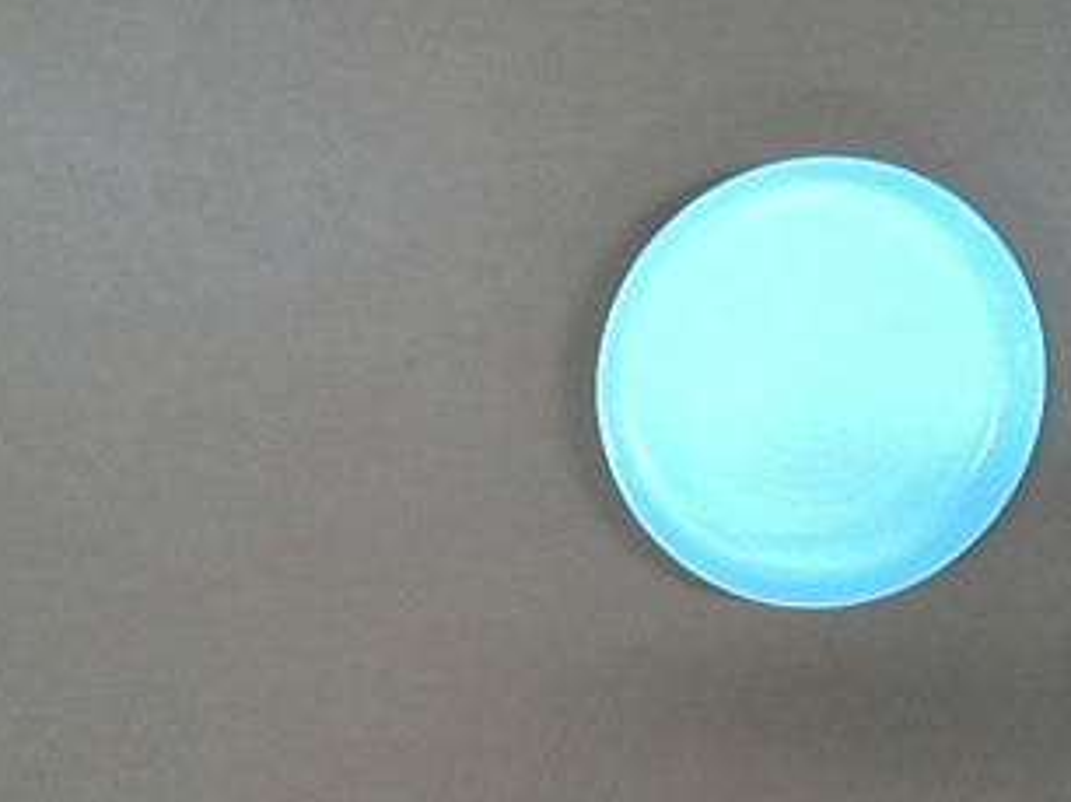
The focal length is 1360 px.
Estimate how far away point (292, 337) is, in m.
0.575
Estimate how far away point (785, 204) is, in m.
0.557
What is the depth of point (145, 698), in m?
0.607
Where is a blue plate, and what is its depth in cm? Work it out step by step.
Position in the image: (824, 344)
Edges: (822, 159), (822, 607)
Apparent size = 607 - 159 = 448 px
Physical size ≈ 18.5 cm
Depth = focal length * physical size / apparent size = 1360 * 18.5 / 448 = 56.2 cm
